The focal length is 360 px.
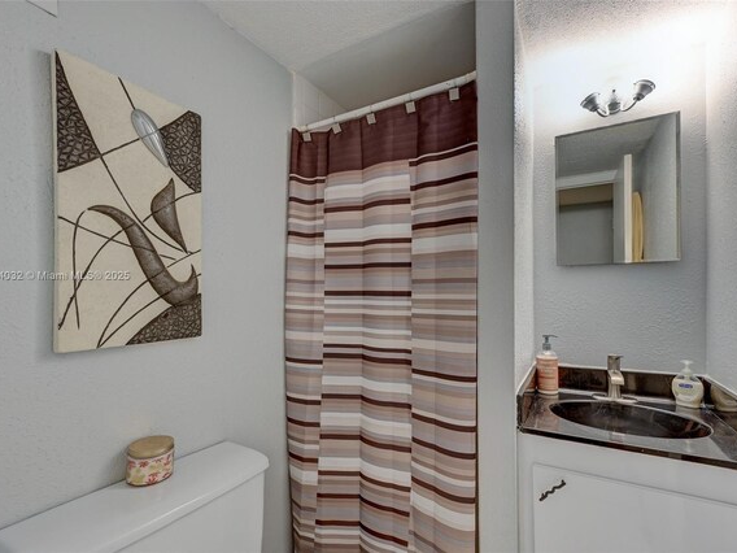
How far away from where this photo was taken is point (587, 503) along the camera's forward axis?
96 cm

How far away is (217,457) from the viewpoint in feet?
3.77

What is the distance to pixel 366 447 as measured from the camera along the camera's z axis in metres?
1.35

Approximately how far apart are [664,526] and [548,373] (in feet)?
1.76

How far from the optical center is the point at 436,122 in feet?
4.09

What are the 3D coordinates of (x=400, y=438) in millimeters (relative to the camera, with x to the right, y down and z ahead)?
(116, 585, 1292)

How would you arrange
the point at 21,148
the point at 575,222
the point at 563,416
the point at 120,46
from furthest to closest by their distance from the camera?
the point at 575,222 > the point at 563,416 > the point at 120,46 > the point at 21,148

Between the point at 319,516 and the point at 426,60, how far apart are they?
1.92 meters

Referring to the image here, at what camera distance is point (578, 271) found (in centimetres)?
148

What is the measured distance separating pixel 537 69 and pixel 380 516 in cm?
187

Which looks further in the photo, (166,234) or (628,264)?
(628,264)

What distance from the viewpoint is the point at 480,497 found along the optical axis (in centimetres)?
107

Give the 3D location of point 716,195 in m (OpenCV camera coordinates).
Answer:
(1.19, -0.28, 1.19)

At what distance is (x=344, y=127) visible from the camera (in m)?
1.47

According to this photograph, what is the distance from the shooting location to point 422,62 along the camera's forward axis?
1540mm

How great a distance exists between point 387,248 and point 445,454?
0.73 m

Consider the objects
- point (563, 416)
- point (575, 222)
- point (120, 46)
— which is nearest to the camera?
point (120, 46)

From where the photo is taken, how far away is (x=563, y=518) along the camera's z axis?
988 millimetres

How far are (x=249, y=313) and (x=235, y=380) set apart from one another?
25 centimetres

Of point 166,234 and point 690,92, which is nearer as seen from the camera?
point 166,234

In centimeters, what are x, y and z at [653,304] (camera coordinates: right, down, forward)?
(111, 11, 136)

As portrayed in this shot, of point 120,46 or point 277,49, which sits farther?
point 277,49

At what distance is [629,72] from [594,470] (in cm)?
147
